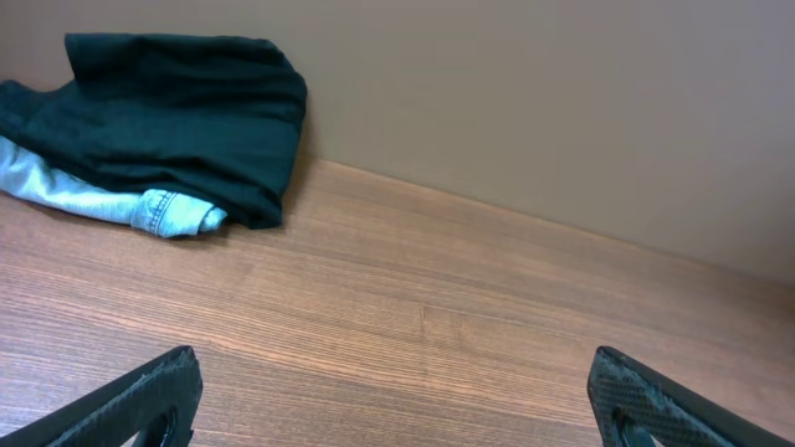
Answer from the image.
- gap between jaw tips and the blue garment at x=162, y=211? In m, please.
- 0.335 m
